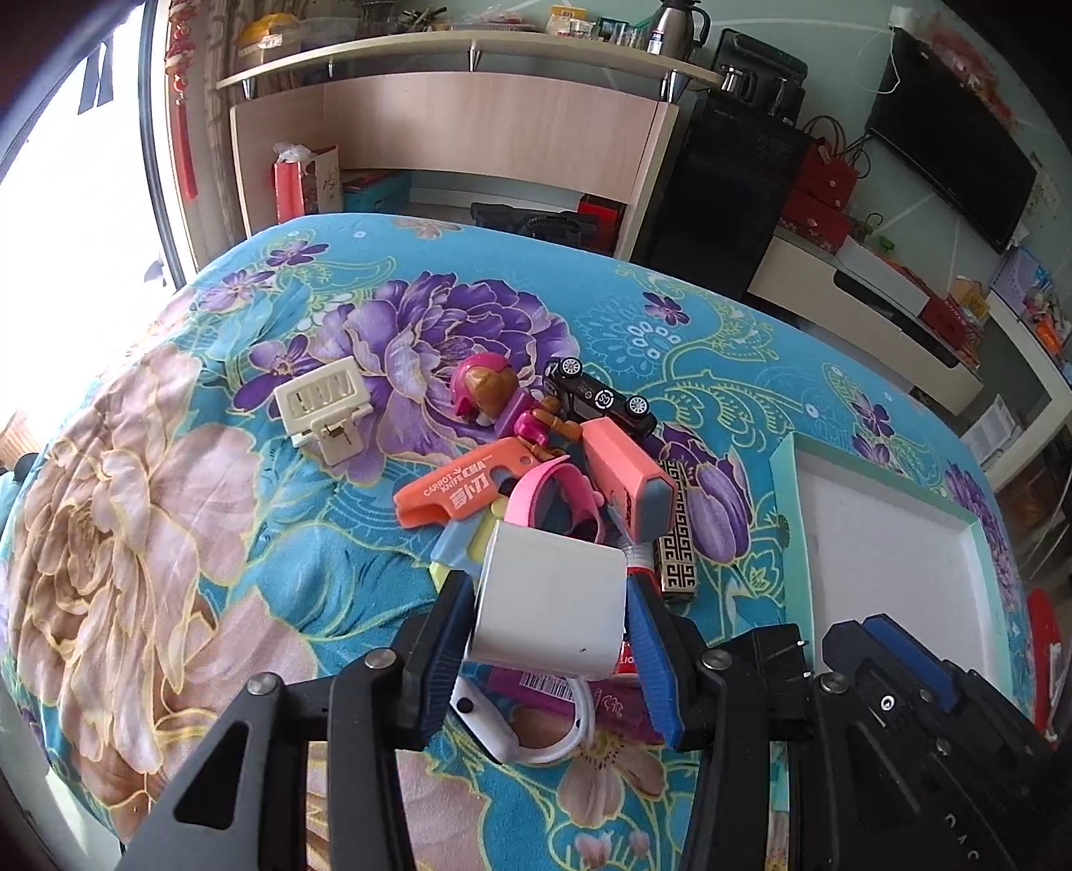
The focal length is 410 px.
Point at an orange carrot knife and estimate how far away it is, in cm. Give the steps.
Position in the image: (463, 489)
Edge pixels: (398, 521), (532, 451)
Apparent size = sqrt((532 - 398)**2 + (521 - 451)**2) = 151 px
Physical size ~ 7.4 cm
Depth = focal length * physical size / apparent size = 410 * 7.4 / 151 = 20.1 cm
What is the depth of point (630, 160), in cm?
100.7
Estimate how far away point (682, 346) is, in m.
0.307
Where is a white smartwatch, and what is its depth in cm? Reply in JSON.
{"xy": [488, 727], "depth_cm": 11.8}
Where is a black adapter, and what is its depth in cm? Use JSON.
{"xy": [772, 664], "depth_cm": 13.0}
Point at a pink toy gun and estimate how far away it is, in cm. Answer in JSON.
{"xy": [628, 469], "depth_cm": 17.0}
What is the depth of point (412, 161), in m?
1.108
